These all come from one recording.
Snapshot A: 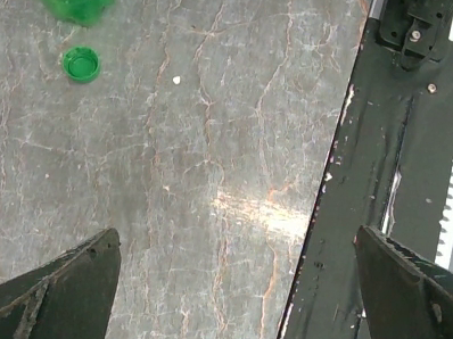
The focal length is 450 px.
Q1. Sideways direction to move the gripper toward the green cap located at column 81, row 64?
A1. left

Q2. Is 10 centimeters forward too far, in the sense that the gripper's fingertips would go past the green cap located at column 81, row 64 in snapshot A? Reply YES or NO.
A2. NO

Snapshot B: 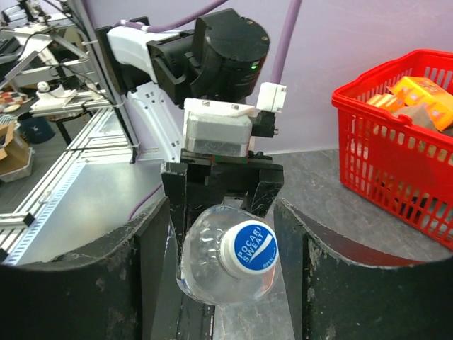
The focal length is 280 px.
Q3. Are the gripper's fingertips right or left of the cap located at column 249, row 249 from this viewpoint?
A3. left

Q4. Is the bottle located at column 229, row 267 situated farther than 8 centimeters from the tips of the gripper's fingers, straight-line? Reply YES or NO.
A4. NO

